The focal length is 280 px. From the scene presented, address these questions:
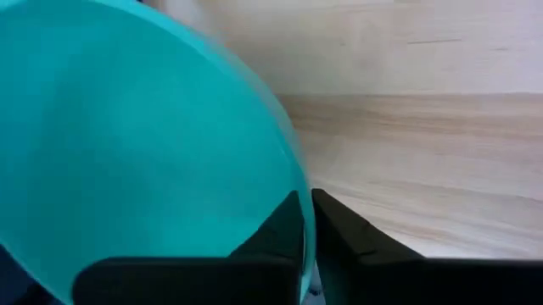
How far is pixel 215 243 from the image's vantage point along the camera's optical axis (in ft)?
0.456

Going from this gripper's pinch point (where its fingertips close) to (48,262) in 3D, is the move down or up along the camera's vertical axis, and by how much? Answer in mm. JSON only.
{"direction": "down", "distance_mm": 34}

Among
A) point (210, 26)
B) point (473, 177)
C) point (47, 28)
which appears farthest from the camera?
point (210, 26)

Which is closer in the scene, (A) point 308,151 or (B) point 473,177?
(B) point 473,177

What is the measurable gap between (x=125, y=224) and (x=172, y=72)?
86 mm

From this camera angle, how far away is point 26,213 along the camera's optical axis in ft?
0.431

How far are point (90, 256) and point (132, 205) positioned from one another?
3.4 cm

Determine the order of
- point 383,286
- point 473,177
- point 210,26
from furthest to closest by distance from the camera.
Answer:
1. point 210,26
2. point 473,177
3. point 383,286

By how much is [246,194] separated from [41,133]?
0.100 m

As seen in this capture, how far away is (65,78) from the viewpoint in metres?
0.115

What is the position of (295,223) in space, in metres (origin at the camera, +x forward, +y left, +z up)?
(0.074, -0.006, -0.018)

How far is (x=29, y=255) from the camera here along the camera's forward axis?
13.2cm

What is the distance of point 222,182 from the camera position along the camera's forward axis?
12.8 cm

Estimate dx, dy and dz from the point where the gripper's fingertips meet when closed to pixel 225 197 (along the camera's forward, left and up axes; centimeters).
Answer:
(2.2, 3.3, -0.1)

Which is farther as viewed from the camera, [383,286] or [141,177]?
[141,177]

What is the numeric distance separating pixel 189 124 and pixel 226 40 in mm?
60

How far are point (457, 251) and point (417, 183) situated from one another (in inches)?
1.71

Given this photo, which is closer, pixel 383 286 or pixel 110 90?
pixel 383 286

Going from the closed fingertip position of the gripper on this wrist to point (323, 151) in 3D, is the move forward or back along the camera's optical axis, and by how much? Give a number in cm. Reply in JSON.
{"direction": "forward", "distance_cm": 4.3}

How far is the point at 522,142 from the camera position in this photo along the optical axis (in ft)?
0.366

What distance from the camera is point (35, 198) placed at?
0.434 ft

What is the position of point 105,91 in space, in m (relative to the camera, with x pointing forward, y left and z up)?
(0.119, 0.073, 0.028)

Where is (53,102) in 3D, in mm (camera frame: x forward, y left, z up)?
(121, 98, 24)

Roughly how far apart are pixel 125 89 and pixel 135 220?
0.069m

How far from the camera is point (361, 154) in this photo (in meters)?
0.144

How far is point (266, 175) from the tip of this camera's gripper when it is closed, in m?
0.018

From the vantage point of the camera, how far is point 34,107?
12.1 cm
